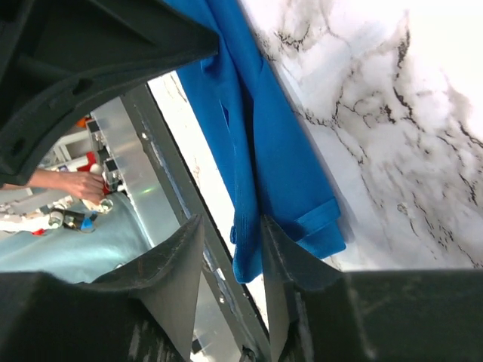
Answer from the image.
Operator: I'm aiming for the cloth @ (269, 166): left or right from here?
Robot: right
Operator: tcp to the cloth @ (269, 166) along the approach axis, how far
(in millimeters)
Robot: about 15 mm
